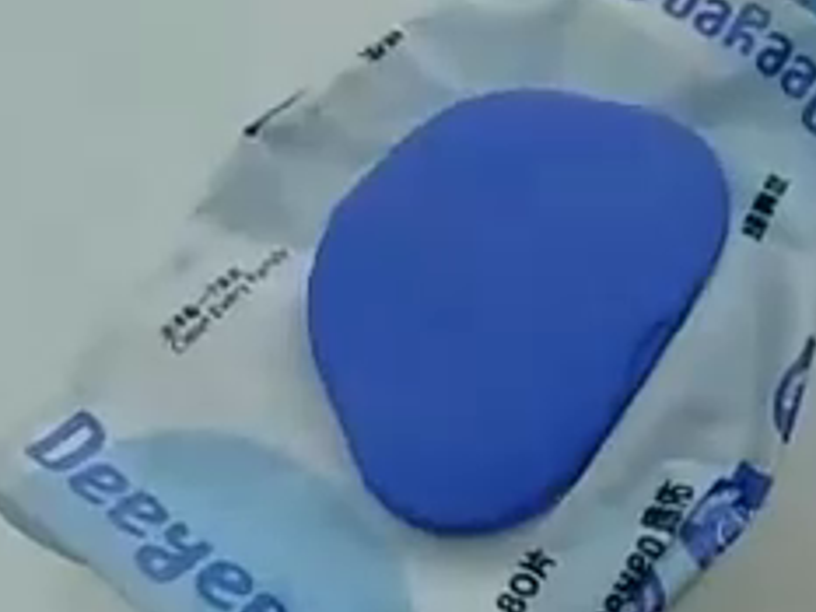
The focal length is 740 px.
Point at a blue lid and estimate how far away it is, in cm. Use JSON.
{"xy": [509, 271], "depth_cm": 15.6}
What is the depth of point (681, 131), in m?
0.171
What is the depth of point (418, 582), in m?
0.139
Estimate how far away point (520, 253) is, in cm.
15.7
